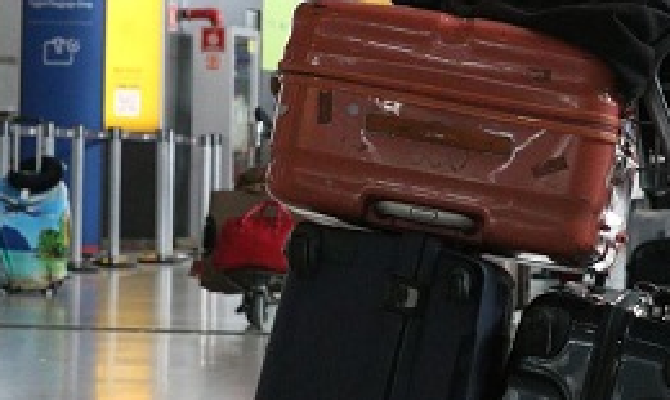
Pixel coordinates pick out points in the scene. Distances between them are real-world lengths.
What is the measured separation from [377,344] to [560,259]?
29cm

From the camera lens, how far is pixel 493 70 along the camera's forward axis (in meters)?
3.92

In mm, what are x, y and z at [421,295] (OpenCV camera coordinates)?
(124, 137, 3927)

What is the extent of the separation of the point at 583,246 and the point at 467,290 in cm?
18

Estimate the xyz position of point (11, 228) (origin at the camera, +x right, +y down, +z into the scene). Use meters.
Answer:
(-1.78, 0.16, 15.14)

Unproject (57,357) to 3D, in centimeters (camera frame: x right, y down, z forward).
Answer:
(-109, 62, 1084)

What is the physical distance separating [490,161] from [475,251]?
156 mm

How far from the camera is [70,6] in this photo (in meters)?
20.1

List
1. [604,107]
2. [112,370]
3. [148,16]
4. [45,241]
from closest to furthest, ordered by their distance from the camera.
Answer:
[604,107] → [112,370] → [45,241] → [148,16]

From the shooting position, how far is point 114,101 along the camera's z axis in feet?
75.4

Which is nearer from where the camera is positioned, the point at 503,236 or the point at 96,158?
the point at 503,236

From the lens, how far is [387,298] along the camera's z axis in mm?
3937

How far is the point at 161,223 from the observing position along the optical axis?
1947 cm

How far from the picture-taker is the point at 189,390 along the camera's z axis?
9.42m

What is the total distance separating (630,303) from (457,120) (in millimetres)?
374

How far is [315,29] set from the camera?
404 centimetres

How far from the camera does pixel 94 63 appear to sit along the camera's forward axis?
20.1 meters

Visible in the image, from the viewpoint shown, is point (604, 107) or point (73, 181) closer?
point (604, 107)

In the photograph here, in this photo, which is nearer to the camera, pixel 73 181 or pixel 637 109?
pixel 637 109

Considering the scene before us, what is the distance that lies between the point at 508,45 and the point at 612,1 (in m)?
0.16

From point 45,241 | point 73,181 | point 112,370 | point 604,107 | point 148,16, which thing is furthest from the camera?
point 148,16

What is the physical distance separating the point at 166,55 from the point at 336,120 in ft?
62.8

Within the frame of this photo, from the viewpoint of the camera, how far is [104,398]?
9072 millimetres
